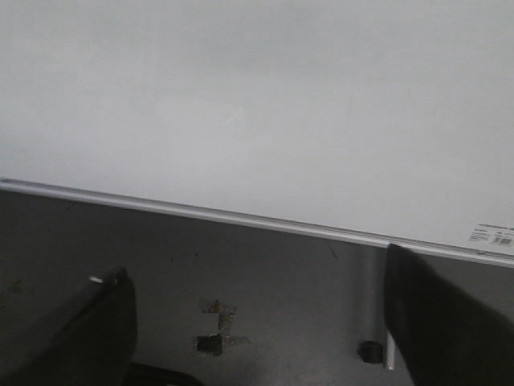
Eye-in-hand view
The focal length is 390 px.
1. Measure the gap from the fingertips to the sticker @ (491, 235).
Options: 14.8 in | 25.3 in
14.8 in
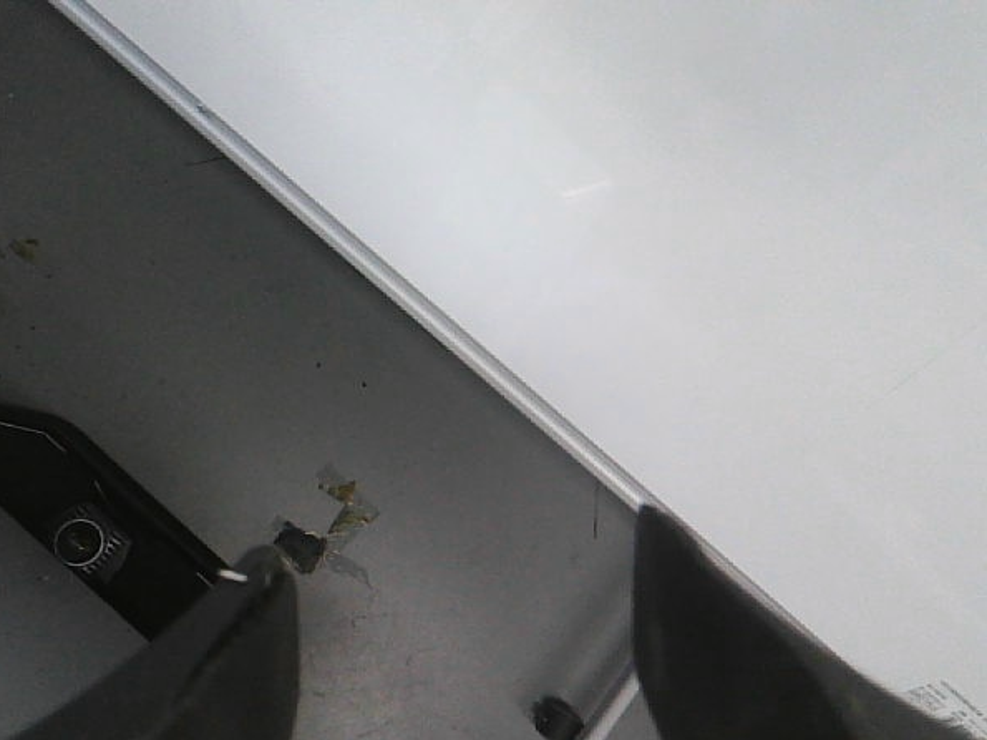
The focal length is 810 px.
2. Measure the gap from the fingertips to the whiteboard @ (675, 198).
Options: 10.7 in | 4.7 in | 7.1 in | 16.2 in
10.7 in
